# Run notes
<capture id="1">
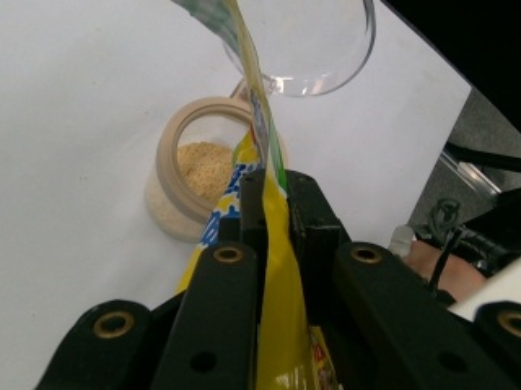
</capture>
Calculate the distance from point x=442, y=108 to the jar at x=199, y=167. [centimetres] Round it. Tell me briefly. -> Approximately 32 centimeters.
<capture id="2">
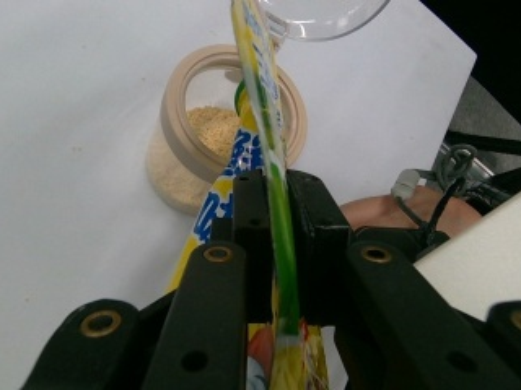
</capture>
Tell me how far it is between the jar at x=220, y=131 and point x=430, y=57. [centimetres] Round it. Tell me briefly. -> Estimated: 30 centimeters.
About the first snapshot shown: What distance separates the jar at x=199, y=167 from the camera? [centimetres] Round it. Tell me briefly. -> It's roughly 26 centimeters from the lens.
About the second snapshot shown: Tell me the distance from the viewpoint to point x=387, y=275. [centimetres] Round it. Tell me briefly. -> About 7 centimeters from the camera.
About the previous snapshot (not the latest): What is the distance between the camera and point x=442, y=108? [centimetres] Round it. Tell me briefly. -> It's roughly 43 centimeters from the lens.
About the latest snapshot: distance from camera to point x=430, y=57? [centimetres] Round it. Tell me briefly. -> The camera is 41 centimeters from point x=430, y=57.
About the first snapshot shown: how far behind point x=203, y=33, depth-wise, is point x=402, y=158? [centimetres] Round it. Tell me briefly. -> Roughly 5 centimeters farther from the camera.
